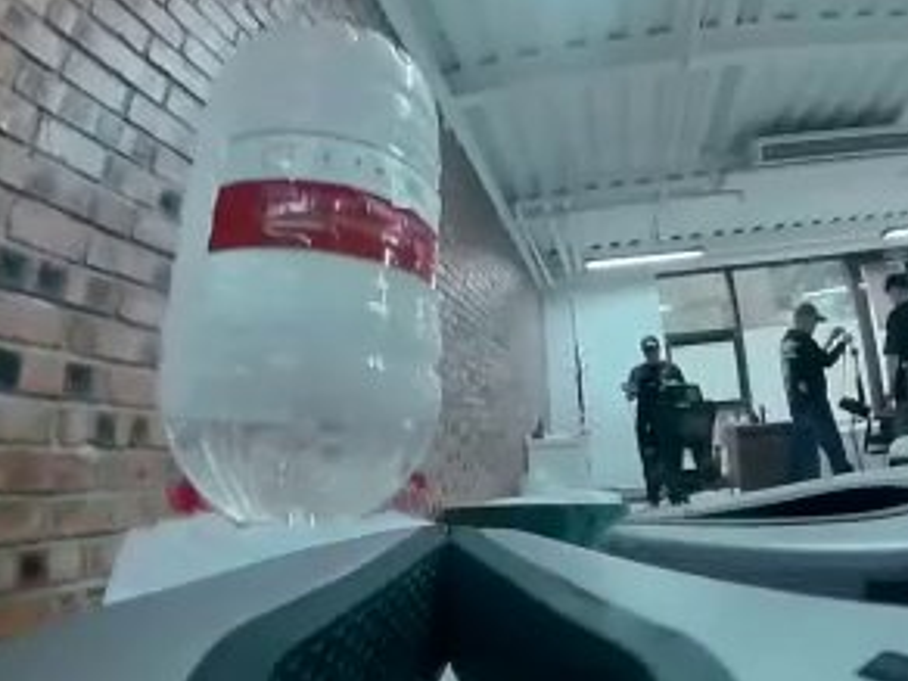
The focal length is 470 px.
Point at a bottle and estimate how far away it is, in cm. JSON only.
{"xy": [296, 387], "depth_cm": 29.4}
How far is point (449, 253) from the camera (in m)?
2.120
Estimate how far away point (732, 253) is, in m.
4.420
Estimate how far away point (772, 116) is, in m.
2.854
